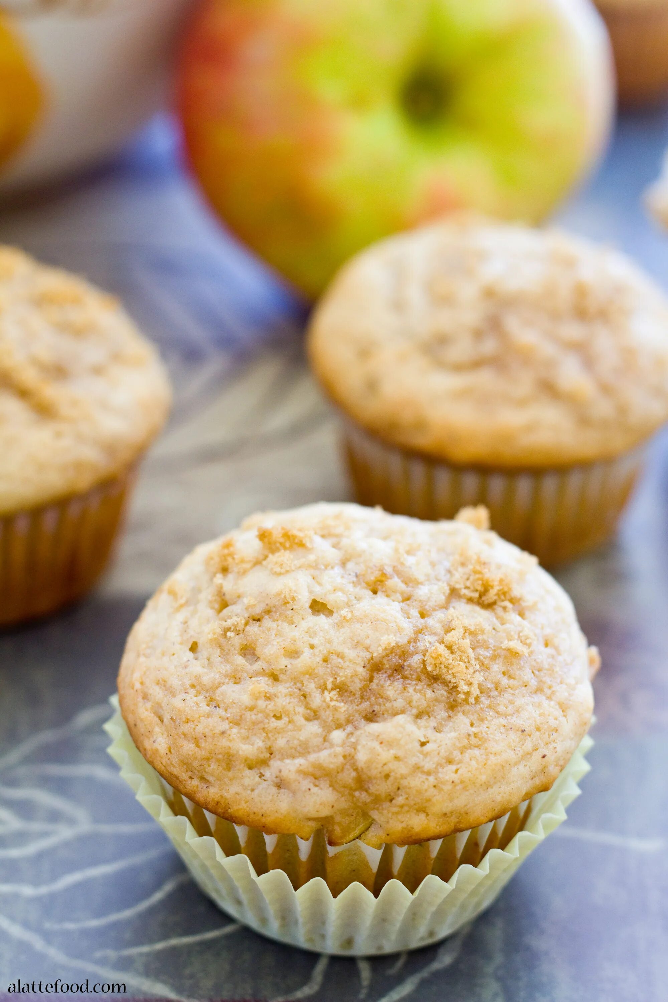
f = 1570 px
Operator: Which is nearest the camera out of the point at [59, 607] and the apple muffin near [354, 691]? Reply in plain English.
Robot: Going with the apple muffin near [354, 691].
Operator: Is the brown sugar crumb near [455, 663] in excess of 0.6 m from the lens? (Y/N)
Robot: N
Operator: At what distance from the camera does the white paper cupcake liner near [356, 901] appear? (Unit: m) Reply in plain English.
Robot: Depth: 0.230 m.
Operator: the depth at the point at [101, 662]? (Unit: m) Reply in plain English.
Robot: It's about 0.293 m away.
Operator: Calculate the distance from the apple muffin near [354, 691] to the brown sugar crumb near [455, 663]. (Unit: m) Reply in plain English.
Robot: It's about 0.015 m.
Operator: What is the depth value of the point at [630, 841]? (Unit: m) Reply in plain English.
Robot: Somewhere near 0.262 m.
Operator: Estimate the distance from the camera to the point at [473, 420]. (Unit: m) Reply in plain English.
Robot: The point at [473, 420] sits about 0.298 m away.
